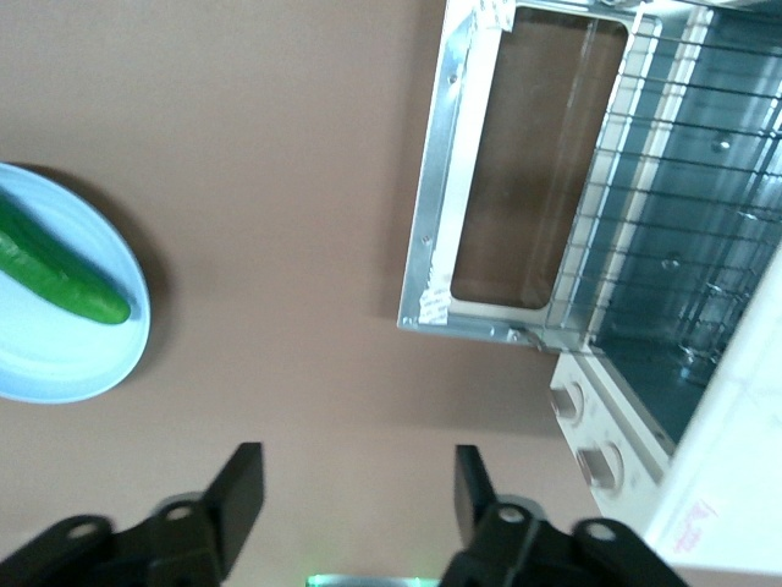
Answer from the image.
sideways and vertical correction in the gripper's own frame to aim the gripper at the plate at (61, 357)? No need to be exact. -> Left 314 mm, then down 45 mm.
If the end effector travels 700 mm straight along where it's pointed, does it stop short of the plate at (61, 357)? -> No.
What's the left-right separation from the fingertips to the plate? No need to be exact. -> Left 314 mm.
